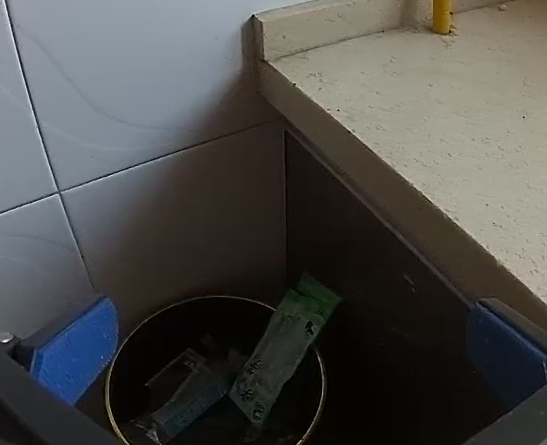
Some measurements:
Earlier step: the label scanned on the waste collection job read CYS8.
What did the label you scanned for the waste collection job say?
The label read CYS8.
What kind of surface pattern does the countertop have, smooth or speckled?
Speckled
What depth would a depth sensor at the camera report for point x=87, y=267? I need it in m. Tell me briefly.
Close to 0.568 m.
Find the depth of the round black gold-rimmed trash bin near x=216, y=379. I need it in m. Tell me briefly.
Depth: 0.667 m.
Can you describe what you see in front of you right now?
I'm looking down into a corner where a white tiled wall meets a pale countertop with a dark side below it. Under the counter's edge is a round, dark container with a gold rim, holding some clear and green plastic packaging. My two blue-padded gripper fingers show at the lower left and right.
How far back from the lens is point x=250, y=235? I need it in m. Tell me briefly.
I'd say 0.652 m.
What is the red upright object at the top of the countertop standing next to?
It's yellow, not red.
